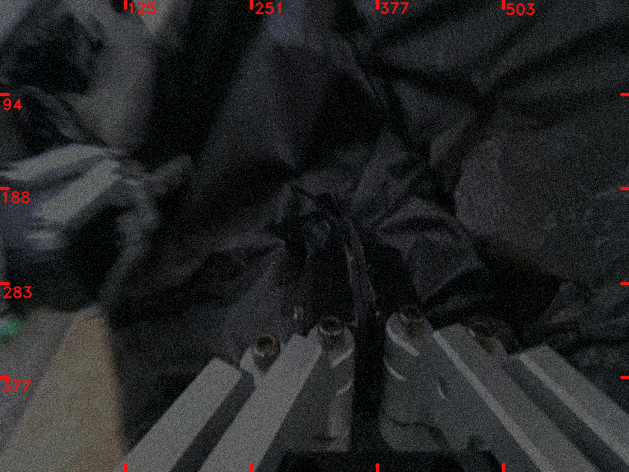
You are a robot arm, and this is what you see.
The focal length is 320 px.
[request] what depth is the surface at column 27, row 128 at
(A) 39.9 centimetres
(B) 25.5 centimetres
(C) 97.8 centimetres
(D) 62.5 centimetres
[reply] D
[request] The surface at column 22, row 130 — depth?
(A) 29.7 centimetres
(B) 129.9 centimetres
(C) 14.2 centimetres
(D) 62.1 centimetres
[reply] D
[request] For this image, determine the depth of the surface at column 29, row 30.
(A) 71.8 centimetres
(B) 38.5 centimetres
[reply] A
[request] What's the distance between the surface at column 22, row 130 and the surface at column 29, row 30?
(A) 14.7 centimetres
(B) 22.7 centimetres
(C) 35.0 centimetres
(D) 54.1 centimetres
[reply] B
